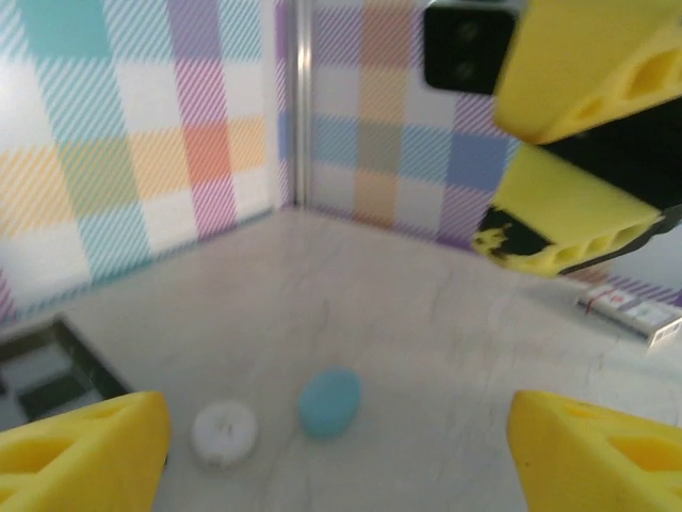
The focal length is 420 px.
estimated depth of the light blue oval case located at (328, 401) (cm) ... 32
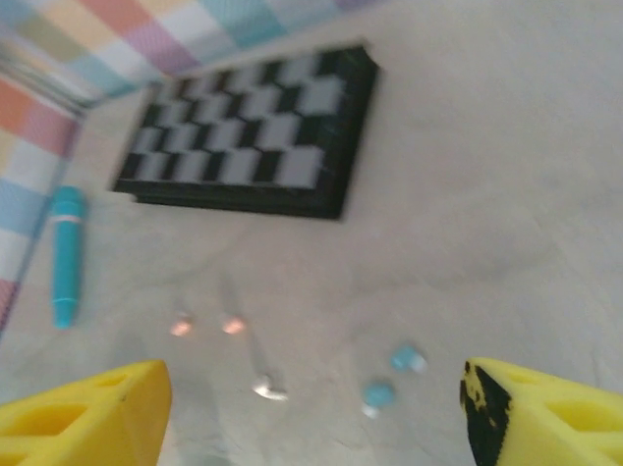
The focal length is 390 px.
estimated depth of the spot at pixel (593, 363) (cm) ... 24
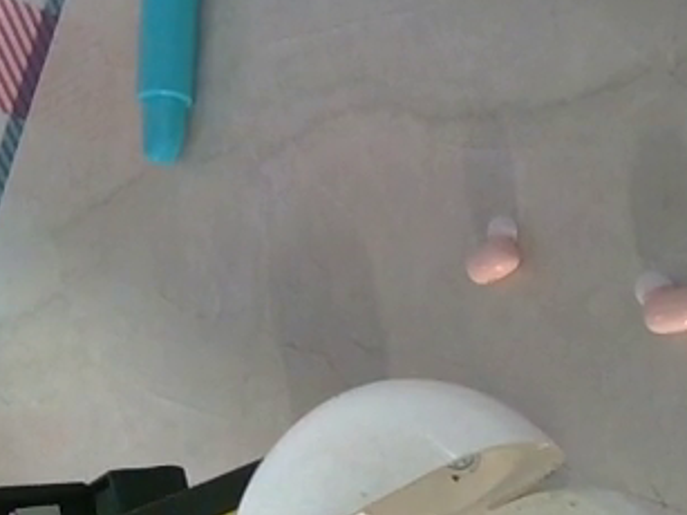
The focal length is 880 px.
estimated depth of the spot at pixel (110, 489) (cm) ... 17
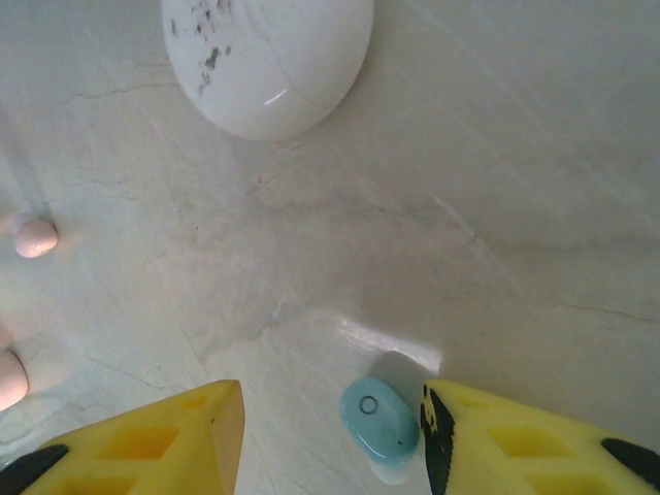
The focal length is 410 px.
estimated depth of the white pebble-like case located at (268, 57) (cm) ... 7
